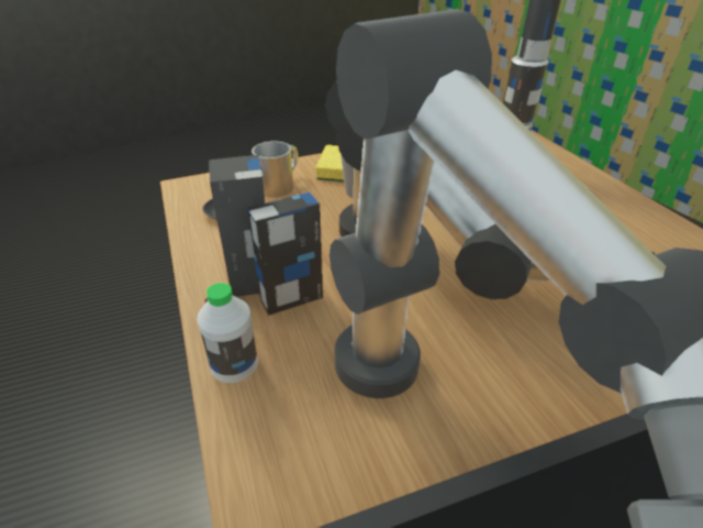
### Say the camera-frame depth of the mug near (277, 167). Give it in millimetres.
973mm.

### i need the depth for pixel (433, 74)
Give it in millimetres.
363mm.

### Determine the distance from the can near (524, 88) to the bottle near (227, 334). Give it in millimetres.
748mm.

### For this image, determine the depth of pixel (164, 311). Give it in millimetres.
2025mm.

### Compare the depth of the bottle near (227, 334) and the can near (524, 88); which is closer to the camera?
The bottle.

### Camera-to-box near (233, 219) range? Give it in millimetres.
678mm.

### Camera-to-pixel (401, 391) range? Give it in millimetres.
619mm.

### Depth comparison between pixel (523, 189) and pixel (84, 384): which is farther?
Pixel (84, 384).

